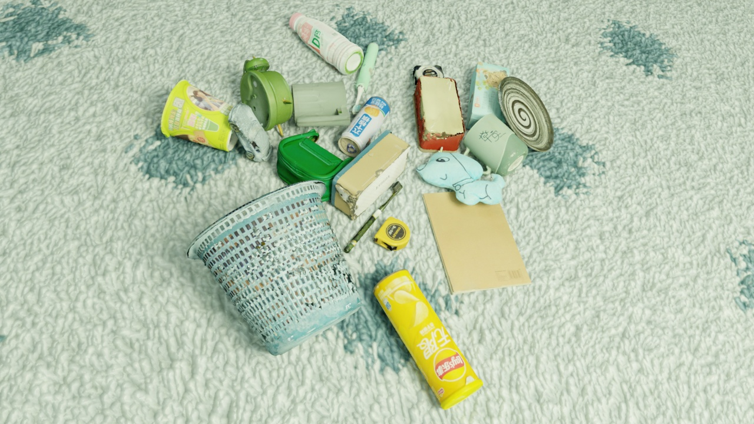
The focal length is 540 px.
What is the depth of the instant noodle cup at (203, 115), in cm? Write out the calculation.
Endpoints: (161, 119), (237, 138)
Actual size ≈ 14.7 cm
Size in pixels = √((237 − 161)² + (138 − 119)²) = 78 px
Depth = focal length × actual size ÷ size in pixels = 540 × 14.7 ÷ 78 = 101.8 cm
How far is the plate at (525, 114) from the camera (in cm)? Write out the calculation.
Endpoints: (503, 78), (547, 150)
Actual size ≈ 17.8 cm
Size in pixels = √((547 − 503)² + (150 − 78)²) = 84 px
Depth = focal length × actual size ÷ size in pixels = 540 × 17.8 ÷ 84 = 114.4 cm
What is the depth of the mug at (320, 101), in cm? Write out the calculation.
Endpoints: (293, 103), (346, 103)
Actual size ≈ 10.6 cm
Size in pixels = 346 − 293 = 53 px
Depth = focal length × actual size ÷ size in pixels = 540 × 10.6 ÷ 53 = 108.0 cm
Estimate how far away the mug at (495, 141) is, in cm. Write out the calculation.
Endpoints: (473, 125), (517, 168)
Actual size ≈ 12.2 cm
Size in pixels = √((517 − 473)² + (168 − 125)²) = 62 px
Depth = focal length × actual size ÷ size in pixels = 540 × 12.2 ÷ 62 = 106.3 cm
